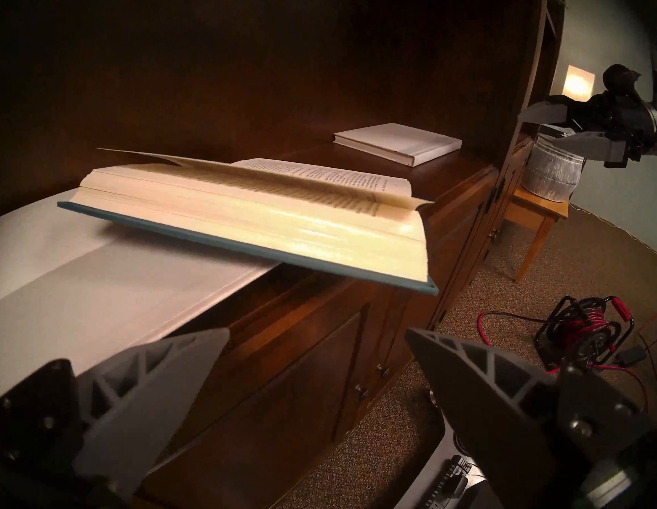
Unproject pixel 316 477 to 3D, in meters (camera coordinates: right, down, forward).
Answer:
(-0.029, 0.634, 0.698)

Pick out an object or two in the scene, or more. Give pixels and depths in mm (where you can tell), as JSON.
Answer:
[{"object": "cover", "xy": [253, 247], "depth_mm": 136}, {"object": "red cable reel", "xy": [580, 328]}]

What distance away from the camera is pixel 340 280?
0.255 metres

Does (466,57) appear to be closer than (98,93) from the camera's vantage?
No

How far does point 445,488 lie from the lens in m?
0.584

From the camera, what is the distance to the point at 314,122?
0.528 m

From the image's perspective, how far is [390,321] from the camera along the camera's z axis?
17.14 inches

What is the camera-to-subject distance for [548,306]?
132.6 centimetres

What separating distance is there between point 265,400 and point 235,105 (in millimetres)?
405

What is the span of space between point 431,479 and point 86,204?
89.6cm

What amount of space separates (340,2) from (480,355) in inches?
23.68

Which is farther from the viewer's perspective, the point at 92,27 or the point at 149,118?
the point at 149,118

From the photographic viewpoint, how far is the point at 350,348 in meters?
0.352

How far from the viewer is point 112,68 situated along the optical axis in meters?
0.252

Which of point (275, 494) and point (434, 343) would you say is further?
point (275, 494)

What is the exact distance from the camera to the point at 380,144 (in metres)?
0.527

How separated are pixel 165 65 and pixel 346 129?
1.310 feet

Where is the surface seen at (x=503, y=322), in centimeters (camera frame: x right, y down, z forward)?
(81.4, 31.2, 121.5)
